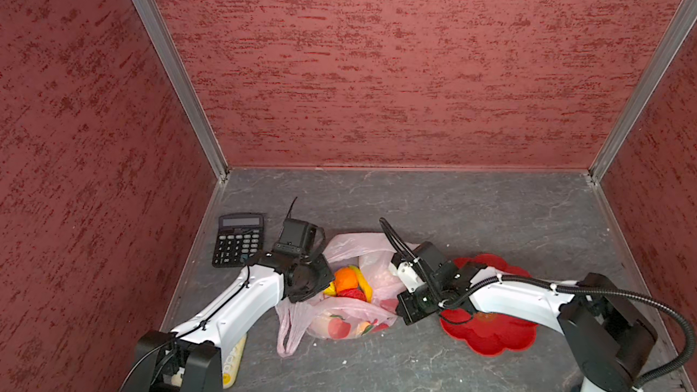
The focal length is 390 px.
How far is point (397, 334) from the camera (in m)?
0.907
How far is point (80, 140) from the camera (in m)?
0.707
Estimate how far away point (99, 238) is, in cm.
75.3
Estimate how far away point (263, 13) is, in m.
0.890
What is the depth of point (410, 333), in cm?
91.0
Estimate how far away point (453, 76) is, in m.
1.012
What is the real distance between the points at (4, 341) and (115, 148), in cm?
39.1
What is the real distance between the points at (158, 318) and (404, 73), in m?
0.859
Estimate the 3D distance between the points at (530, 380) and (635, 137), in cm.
73.1
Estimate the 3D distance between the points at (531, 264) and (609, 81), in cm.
52.3
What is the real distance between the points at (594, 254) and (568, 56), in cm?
52.0
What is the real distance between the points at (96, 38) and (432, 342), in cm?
92.0
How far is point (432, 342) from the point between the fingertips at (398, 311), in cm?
10.5
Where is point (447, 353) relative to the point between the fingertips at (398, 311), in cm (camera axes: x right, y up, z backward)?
11.0, -8.7, 2.1
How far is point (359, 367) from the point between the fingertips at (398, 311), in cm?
14.6
